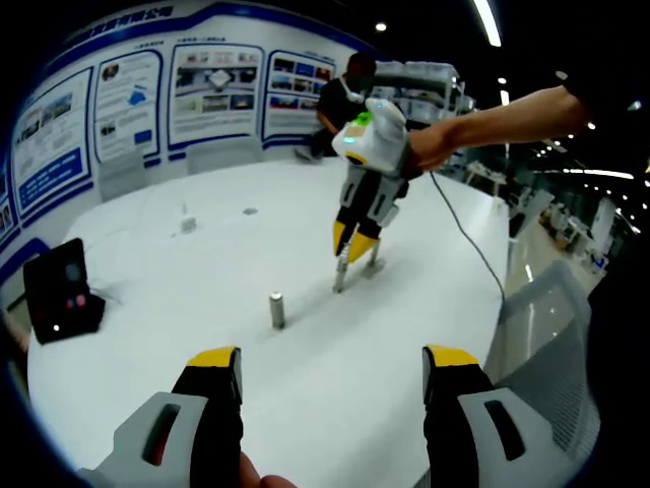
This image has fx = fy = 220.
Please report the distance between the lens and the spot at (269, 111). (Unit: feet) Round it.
Roughly 6 ft

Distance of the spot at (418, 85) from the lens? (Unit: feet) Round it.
Roughly 6 ft

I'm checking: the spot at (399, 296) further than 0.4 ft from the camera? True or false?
True

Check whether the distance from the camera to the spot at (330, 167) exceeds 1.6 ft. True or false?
True

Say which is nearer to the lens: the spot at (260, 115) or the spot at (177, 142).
The spot at (177, 142)

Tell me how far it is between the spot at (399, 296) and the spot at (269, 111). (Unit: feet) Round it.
Roughly 8 ft

